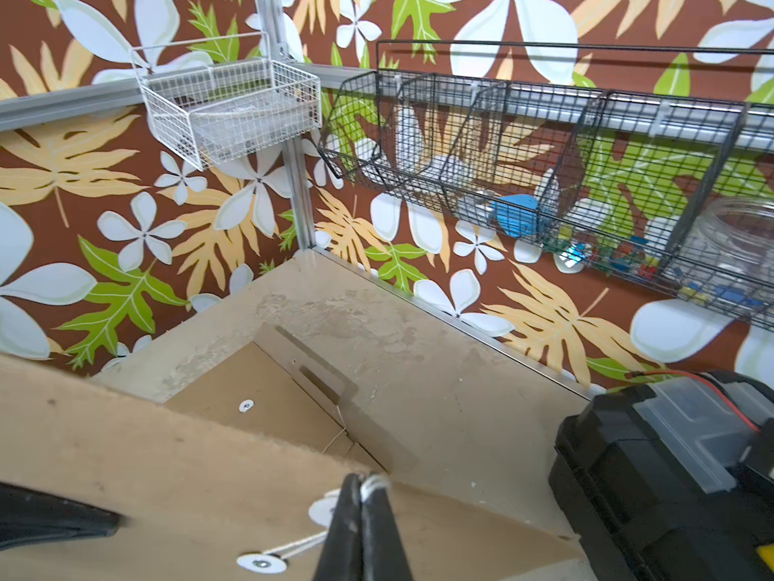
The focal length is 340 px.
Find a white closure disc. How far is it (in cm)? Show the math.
Pixel: (266, 564)
Edges: (236, 560), (287, 566)
Apparent size = √((287 − 236)² + (566 − 560)²) = 51 px
Actual size ≈ 2.4 cm
Distance from the camera = focal length × actual size ÷ apparent size = 340 × 2.4 ÷ 51 = 16.0 cm
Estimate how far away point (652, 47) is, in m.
0.33
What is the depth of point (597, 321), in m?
0.52
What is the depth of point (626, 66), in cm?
36.3
